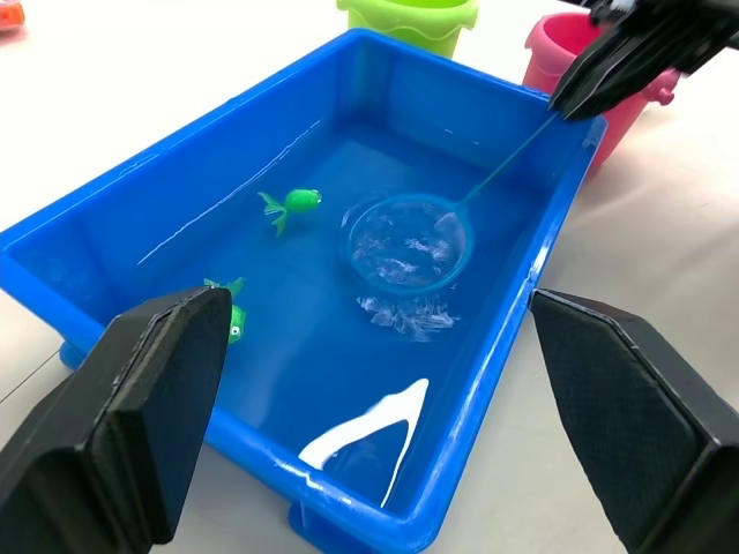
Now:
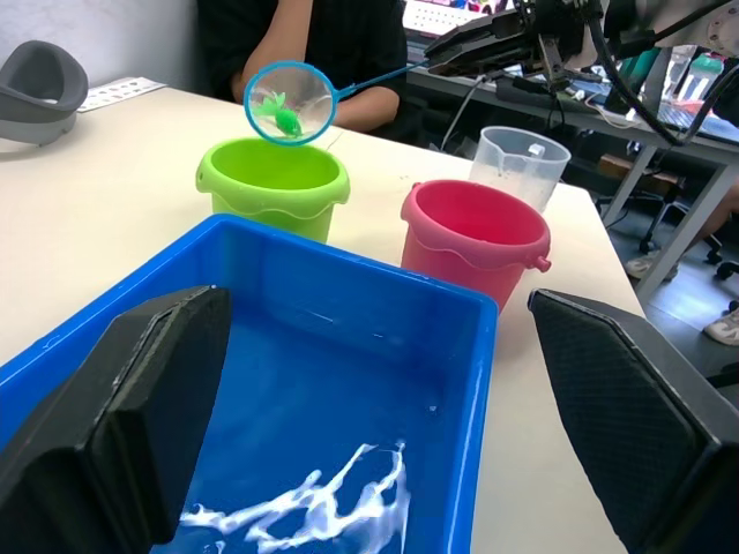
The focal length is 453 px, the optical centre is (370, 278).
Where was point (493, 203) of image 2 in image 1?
hidden
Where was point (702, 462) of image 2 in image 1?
on the gripper
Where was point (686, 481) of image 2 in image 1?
on the gripper
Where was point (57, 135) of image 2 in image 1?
out of view
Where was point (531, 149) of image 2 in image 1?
out of view
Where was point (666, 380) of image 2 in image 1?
on the gripper
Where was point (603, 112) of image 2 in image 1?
out of view
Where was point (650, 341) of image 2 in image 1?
on the gripper
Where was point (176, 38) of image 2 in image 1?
out of view
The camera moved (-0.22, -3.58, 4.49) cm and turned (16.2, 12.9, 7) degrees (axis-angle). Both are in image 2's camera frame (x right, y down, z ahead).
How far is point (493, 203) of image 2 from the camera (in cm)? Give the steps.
Match in image 1: hidden, so can't triangulate
Depth by eye ~ 36.8 cm
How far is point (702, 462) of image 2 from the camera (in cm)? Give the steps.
Match in image 1: it moves with the camera, so can't triangulate
Depth by eye ~ 5.5 cm
